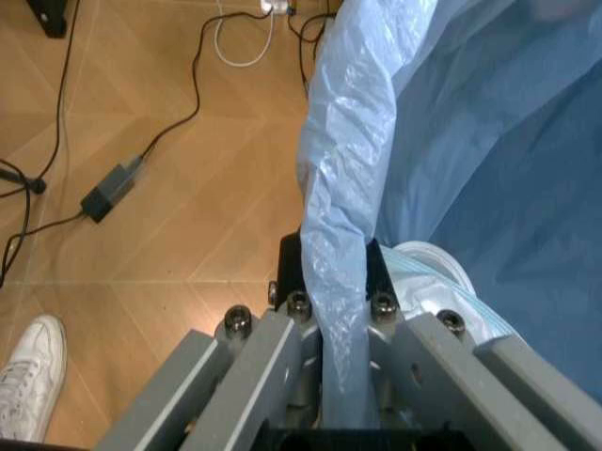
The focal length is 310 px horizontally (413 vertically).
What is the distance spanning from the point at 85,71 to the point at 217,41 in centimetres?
41.5

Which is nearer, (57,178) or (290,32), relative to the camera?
(57,178)

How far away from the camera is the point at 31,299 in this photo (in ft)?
2.358

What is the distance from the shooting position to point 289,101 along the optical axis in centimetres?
98.5

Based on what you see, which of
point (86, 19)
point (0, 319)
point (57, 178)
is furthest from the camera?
point (86, 19)

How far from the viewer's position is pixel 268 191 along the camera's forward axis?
2.882 ft

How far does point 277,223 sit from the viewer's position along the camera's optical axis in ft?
2.793

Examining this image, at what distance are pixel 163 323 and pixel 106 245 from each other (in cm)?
22.2

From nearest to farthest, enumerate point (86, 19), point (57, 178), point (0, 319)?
point (0, 319) < point (57, 178) < point (86, 19)

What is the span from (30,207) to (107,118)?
26.5 cm

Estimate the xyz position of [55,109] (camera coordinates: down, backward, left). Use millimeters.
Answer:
(-257, -882, 723)

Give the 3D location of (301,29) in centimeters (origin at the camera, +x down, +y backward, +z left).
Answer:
(-53.0, -109.0, -0.3)

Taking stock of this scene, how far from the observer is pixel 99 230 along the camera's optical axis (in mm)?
788

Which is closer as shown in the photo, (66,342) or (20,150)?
(66,342)

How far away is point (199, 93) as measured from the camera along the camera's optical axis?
3.130 feet

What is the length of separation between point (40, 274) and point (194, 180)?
40.6cm

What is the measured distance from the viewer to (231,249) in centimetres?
81.3

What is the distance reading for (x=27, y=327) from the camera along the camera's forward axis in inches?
26.36

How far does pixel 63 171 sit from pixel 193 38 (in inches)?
19.90

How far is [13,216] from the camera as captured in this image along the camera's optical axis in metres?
0.775

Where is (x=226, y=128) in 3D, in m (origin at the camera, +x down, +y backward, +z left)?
(-0.224, -0.926, 0.227)

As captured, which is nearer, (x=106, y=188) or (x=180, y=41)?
(x=106, y=188)

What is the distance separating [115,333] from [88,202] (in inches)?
10.49
